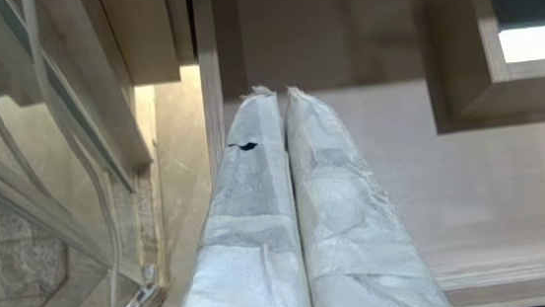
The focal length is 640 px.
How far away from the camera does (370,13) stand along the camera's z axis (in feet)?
2.15

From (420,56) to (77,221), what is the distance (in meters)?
0.37

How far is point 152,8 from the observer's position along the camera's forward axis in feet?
1.74

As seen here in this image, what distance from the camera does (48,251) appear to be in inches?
30.13

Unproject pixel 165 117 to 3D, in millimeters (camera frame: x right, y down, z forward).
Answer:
(-147, -48, 852)

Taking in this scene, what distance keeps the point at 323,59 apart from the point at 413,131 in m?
0.11

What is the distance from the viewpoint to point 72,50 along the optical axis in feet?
1.57

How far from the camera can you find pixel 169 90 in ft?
2.81

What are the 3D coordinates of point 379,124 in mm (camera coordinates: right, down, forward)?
(101, -28, 623)

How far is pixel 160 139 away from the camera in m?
0.84

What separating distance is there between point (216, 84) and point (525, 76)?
0.26m

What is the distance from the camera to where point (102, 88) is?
55.9cm

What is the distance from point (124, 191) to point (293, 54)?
0.25 meters

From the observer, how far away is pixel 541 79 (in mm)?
555

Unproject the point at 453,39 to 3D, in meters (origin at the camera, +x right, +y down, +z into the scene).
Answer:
(0.165, -0.105, 0.600)

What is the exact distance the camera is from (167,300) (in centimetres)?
77.8

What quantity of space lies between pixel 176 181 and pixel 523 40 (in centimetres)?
44.2

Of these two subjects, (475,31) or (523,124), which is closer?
(475,31)

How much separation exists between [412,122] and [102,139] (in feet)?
0.98
